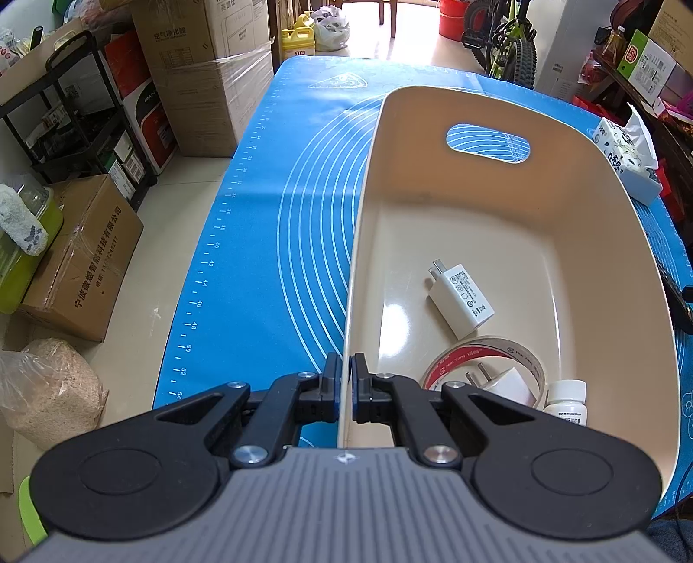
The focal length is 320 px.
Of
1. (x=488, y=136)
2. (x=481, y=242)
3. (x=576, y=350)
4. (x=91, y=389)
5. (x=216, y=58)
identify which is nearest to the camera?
(x=576, y=350)

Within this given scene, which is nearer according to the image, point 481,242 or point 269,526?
point 269,526

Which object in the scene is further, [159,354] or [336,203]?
[159,354]

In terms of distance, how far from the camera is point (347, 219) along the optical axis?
29.5 cm

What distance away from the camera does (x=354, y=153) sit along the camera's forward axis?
1.110ft

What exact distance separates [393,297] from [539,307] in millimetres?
137

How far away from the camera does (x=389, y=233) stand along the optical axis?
28.4 cm

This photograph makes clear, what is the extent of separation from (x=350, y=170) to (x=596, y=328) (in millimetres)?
280

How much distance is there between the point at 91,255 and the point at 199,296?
0.624 metres

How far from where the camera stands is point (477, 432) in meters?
0.066

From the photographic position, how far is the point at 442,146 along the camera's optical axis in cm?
25.7

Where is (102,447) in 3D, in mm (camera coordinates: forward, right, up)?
(50, -54, -36)

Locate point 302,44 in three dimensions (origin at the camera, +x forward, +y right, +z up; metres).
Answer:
(1.100, -0.189, 1.024)

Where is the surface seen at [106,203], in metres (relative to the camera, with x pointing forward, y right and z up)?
(0.649, -0.623, 0.208)

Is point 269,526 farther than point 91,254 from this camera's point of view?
No

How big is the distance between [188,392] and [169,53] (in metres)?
0.890

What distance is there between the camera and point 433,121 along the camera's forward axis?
0.237 meters

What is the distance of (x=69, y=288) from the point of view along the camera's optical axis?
540mm

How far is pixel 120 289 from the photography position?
0.745m

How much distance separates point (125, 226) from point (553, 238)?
955 mm

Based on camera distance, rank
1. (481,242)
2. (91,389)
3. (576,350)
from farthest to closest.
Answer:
(91,389)
(481,242)
(576,350)

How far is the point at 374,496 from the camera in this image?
0.048 metres

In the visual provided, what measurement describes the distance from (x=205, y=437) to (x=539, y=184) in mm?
325
